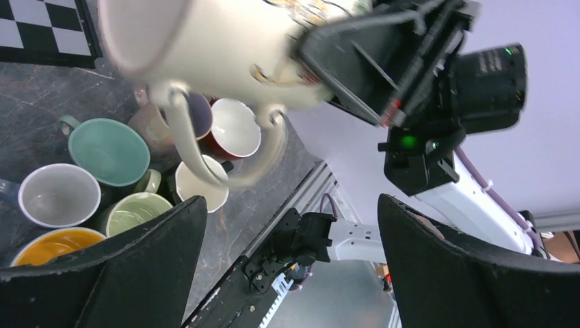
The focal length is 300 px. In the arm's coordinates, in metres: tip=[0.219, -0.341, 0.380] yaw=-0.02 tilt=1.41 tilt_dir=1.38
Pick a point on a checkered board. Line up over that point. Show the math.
Checkered board: at (41, 31)
Going straight down, the gripper lands at: (86, 267)
Offset right in the picture ≈ -0.136 m
Offset up in the picture ≈ 0.272 m
Picture right, in the arm's axes = (cos(yaw), sin(yaw)) = (cos(-0.02), sin(-0.02)) = (1.000, -0.020)
Picture up, in the arm's axes = (-sin(yaw), cos(yaw)) = (0.020, 1.000)
Move = offset right * picture right + offset up * picture up = -0.136 * (1.000, -0.020) + 0.272 * (0.020, 1.000) = (-0.131, 0.275) m
New position = tip + move = (0.219, -0.341) + (-0.131, 0.275) = (0.088, -0.066) m
Distance to move = sqrt((-0.131)^2 + 0.275^2) = 0.305 m
Lined up before the move (within 0.02 m)? 0.305 >= 0.02, so no
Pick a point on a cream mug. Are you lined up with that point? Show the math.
Cream mug: at (226, 48)
Going straight down, the gripper lands at: (86, 267)
Offset right in the picture ≈ -0.060 m (measured in the arm's xy plane; from this camera angle, the point appears right of the landing spot)
Offset up in the picture ≈ 0.044 m
Picture right, in the arm's axes = (cos(yaw), sin(yaw)) = (cos(-0.02), sin(-0.02)) = (1.000, -0.020)
Picture up, in the arm's axes = (-sin(yaw), cos(yaw)) = (0.020, 1.000)
Move = offset right * picture right + offset up * picture up = -0.060 * (1.000, -0.020) + 0.044 * (0.020, 1.000) = (-0.059, 0.045) m
New position = tip + move = (0.219, -0.341) + (-0.059, 0.045) = (0.160, -0.296) m
Distance to move = sqrt((-0.059)^2 + 0.045^2) = 0.074 m
Lined up (within 0.02 m)? 0.074 >= 0.02, so no
